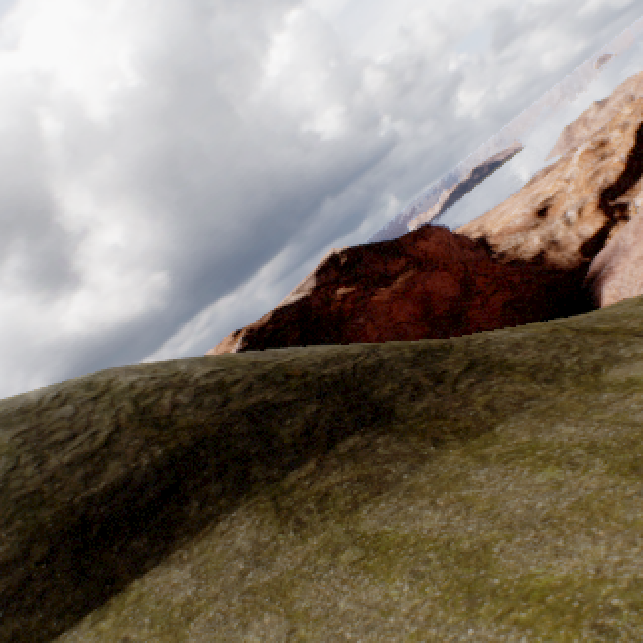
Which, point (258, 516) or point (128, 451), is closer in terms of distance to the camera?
point (258, 516)

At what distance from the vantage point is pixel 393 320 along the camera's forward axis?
94.6 feet

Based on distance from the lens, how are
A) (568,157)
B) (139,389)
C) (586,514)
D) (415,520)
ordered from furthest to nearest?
(568,157) → (139,389) → (415,520) → (586,514)

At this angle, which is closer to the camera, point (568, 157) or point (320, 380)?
point (320, 380)

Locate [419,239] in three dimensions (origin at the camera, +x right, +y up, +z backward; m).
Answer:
(5.29, 4.35, -33.59)

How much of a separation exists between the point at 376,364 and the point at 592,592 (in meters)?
9.95

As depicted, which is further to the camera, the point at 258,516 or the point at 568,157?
the point at 568,157

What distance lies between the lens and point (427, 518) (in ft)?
31.2

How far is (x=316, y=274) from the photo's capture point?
30409 millimetres

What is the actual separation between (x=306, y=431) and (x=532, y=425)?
4.59 metres

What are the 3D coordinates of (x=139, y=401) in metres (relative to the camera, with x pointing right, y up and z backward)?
(-4.38, -1.97, -15.71)

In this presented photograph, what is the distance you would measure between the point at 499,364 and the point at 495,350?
980 mm

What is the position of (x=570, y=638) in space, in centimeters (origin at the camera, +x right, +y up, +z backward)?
(222, -282, -551)

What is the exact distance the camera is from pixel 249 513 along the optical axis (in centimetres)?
1146

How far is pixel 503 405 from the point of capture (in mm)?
12745

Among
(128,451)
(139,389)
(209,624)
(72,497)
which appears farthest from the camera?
(139,389)

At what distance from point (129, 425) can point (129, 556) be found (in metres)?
3.82

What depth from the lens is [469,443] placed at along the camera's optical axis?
38.5 ft

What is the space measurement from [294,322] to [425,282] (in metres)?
7.84

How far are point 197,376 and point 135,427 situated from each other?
2.48 m

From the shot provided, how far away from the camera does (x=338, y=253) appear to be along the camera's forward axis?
3151 cm

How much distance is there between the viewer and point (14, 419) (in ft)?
53.3

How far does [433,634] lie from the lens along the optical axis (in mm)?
6707
